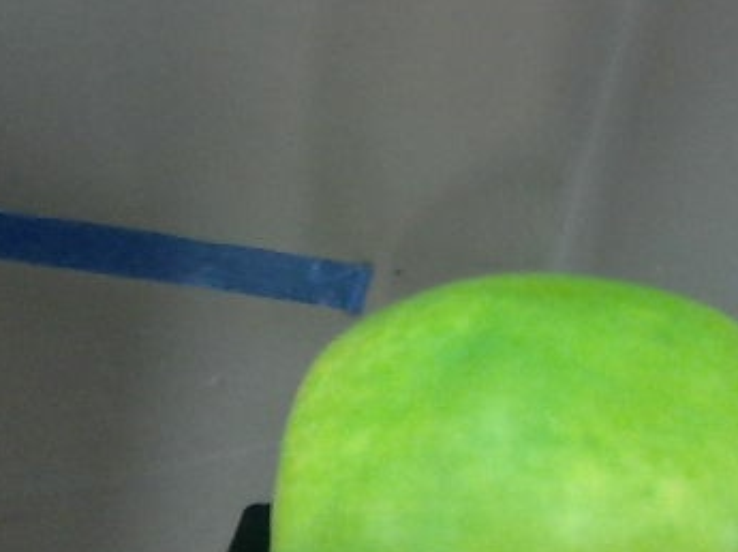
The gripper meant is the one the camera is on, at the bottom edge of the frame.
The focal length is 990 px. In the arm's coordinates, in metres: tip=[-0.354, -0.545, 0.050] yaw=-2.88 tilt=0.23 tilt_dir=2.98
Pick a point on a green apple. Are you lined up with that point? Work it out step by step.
Green apple: at (546, 495)
Where the gripper would land: (442, 398)
Offset right in the picture ≈ -0.004 m
Offset up in the picture ≈ 0.026 m (measured parallel to the ground, though from here the point appears below the landing spot)
Picture right, in the arm's axes = (cos(yaw), sin(yaw)) = (cos(-2.88), sin(-2.88)) = (-0.966, -0.259)
Picture up, in the arm's axes = (-sin(yaw), cos(yaw)) = (0.259, -0.966)
Move = offset right × picture right + offset up × picture up = -0.004 × (-0.966, -0.259) + 0.026 × (0.259, -0.966) = (0.011, -0.024) m
Goal = tip + move = (-0.354, -0.545) + (0.011, -0.024) = (-0.343, -0.569) m
Length of the move = √(0.011² + (-0.024)²) = 0.026 m
Lined up (within 0.02 m)? 0.026 ≥ 0.02, so no
